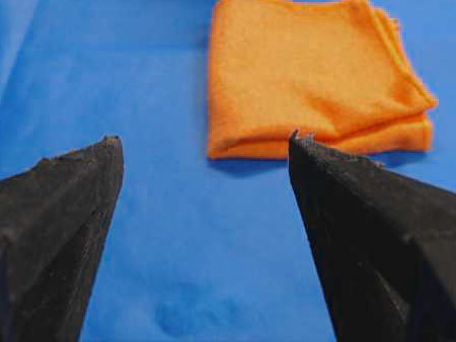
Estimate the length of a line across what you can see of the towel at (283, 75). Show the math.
Real span ≈ 14.2 cm
Opposite edges: (209, 75), (416, 75)
Apparent span = 416 − 209 = 207 px
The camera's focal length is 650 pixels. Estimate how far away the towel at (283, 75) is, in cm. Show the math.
Distance from the camera = focal length × real span / apparent span = 650 × 14.2 / 207 = 44.6 cm
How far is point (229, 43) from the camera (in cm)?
48.0
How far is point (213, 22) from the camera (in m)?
0.51
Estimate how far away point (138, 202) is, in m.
0.41
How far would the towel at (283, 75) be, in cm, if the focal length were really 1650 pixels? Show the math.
Distance from the camera = focal length × real span / apparent span = 1650 × 14.2 / 207 = 113.2 cm
